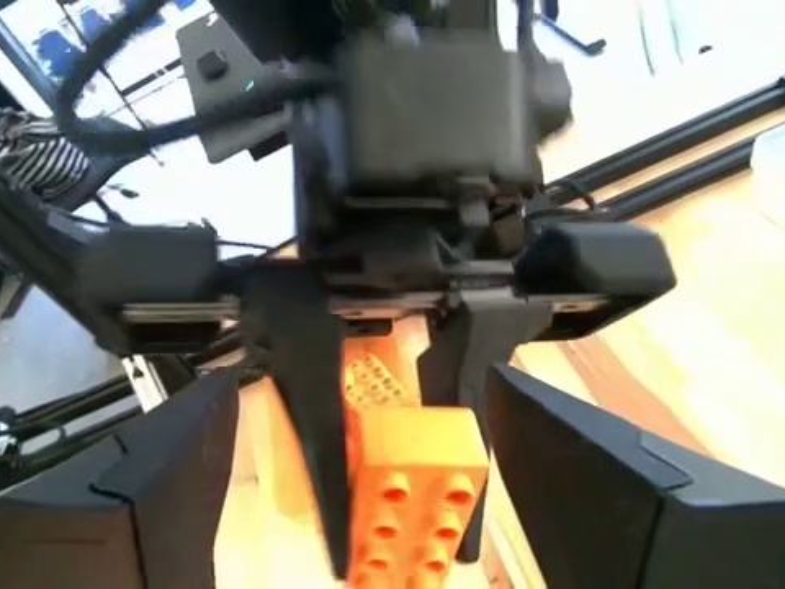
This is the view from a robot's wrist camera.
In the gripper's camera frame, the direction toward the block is down.
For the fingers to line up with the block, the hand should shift 1.3 cm right.
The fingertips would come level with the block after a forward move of 0.9 cm.
